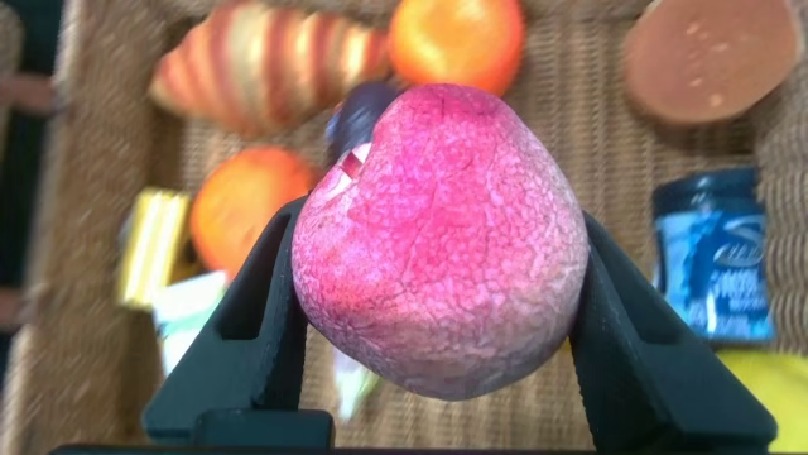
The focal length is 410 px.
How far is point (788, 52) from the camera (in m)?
0.191
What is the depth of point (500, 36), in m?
0.209
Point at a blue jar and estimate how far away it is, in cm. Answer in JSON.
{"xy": [708, 210], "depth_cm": 19.9}
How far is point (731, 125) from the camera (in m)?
0.246
